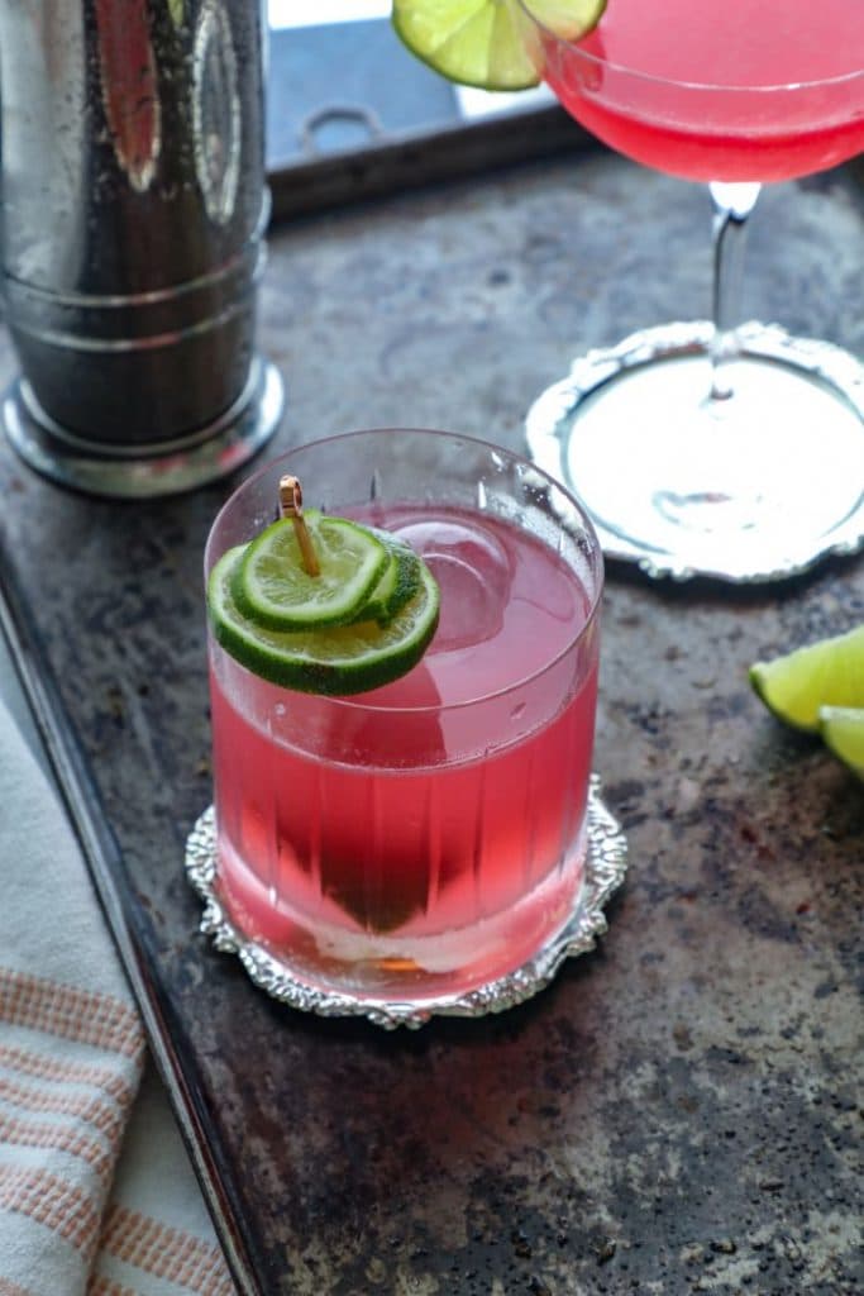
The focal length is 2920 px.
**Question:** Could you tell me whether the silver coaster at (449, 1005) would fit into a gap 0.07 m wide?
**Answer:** no

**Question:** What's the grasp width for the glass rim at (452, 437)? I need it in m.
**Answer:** 0.084 m

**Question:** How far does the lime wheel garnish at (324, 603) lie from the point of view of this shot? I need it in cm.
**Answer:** Approximately 59.4 cm.

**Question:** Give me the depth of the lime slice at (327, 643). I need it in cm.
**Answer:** Looks like 59.6 cm.

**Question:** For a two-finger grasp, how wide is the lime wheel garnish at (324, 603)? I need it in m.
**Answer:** Maybe 0.047 m.

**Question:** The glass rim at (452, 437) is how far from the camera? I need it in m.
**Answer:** About 0.652 m from the camera.

